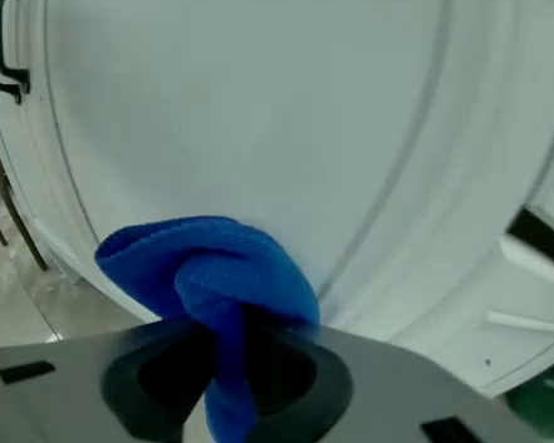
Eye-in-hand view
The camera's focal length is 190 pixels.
How far does the surface at [271, 280] lie from the point of view of this shot? Report lengths in inches. Round it. Reply in plain English.
4 inches.

Length of the straight line joining the surface at [271, 280] and the surface at [371, 325]? Report lengths in inches. Round it. Reply in plain English.
approx 3 inches

Estimate how far from the lens the surface at [79, 190] is. Report lengths in inches. Round it. Reply in plain English.
It's about 4 inches away.

Checking: how far is the surface at [118, 225] from the surface at [77, 113]? Report lengths in inches. Round it. Reply in plain English.
About 3 inches apart.

what's the real distance the surface at [103, 286] to the surface at [171, 210]
Report lengths in inches. Round it. Reply in plain English.
They're about 10 inches apart.

Please report the distance between the lens and the surface at [171, 210]. Report lengths in inches. Round it. Reply in plain English.
Looks like 3 inches.

Now determine: the surface at [77, 113] or the surface at [118, 225], which is farther from the camera? Reply in plain English.
The surface at [118, 225], by depth.

Please determine whether the surface at [103, 286] is closer to the camera than the surface at [371, 325]. Write 1 for yes and 0 for no.
0

